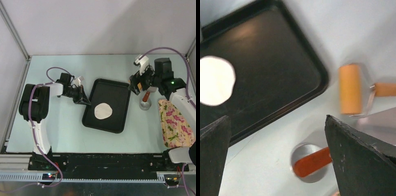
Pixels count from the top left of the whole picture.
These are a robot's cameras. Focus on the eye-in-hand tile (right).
How long is a straight line from the fingertips to the wooden roller at [350, 88]? Reply in plain English. Around 23.0 centimeters, I'd say.
Does the steel spatula blade at [394, 122] lie closer than 60 centimeters to the tips of the claw? Answer yes or no. Yes
If we only count the gripper's forward direction, how far is the red-orange handle at [312, 162] from the fingertips? Reply in plain English. 1.0 centimeters ahead.
To center the gripper on the red-orange handle at [312, 162], go left or right? Reply in plain English. Right.
